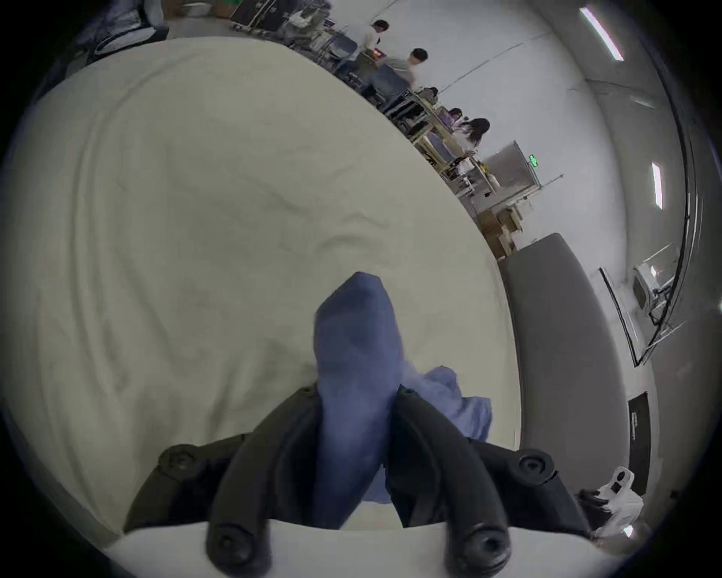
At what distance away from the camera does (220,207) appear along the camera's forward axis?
19.2 cm

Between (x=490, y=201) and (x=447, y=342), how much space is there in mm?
6824

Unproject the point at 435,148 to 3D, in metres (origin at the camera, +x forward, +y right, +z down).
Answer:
(2.185, 0.927, -1.758)

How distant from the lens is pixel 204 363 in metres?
0.138

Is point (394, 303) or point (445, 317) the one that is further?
point (445, 317)

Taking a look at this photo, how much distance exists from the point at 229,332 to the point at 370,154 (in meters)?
0.556

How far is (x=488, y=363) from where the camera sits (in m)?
0.533

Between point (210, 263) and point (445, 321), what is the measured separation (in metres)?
0.422

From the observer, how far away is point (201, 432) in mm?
113

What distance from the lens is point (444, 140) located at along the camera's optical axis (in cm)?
201.7

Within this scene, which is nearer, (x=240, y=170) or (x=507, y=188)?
(x=240, y=170)

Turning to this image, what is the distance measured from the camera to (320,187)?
0.316 m

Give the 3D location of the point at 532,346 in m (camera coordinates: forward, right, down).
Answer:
(0.784, 0.816, 0.269)

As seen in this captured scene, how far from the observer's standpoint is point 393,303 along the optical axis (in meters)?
0.330

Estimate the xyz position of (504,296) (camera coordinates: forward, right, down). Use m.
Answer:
(1.039, 0.816, 0.038)

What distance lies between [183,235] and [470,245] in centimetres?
96.5

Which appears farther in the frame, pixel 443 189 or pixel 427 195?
pixel 443 189

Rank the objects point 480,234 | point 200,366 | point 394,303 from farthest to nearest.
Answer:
1. point 480,234
2. point 394,303
3. point 200,366

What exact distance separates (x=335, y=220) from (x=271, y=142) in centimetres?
18.1

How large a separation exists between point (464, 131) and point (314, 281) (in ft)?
9.029

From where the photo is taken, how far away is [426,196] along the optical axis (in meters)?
0.685

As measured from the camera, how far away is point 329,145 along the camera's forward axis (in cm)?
39.0

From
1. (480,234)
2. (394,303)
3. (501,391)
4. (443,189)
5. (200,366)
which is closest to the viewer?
(200,366)
